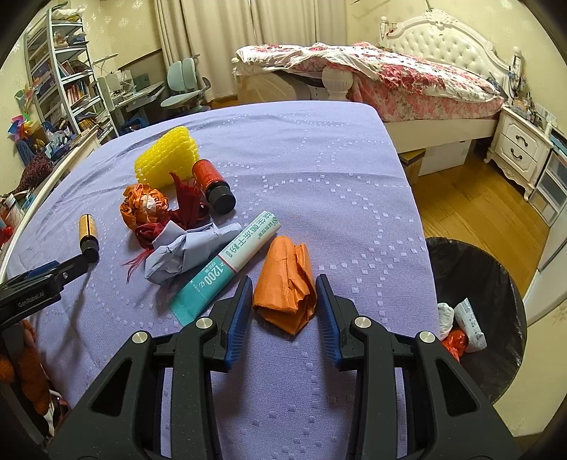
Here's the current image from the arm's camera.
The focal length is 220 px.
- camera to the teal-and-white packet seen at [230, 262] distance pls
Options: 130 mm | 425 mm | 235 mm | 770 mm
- 130 mm
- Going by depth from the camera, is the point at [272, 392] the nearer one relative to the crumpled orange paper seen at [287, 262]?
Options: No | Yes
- Yes
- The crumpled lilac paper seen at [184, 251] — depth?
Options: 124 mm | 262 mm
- 124 mm
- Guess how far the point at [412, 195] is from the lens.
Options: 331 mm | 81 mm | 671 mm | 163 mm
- 163 mm
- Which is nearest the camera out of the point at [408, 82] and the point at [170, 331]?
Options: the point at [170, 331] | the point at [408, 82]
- the point at [170, 331]
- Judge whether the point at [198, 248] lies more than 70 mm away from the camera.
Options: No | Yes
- Yes
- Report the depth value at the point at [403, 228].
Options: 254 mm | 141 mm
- 141 mm
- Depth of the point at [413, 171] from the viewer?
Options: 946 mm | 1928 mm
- 946 mm
